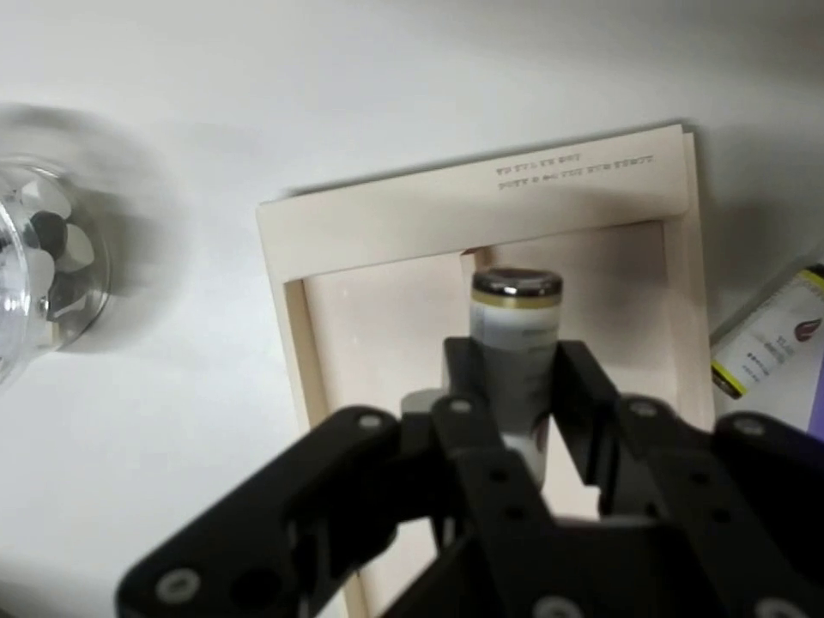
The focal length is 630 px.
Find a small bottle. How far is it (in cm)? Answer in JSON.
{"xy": [810, 301], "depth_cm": 26.1}
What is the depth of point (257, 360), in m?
0.319
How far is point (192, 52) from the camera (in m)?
0.294
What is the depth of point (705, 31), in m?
0.267
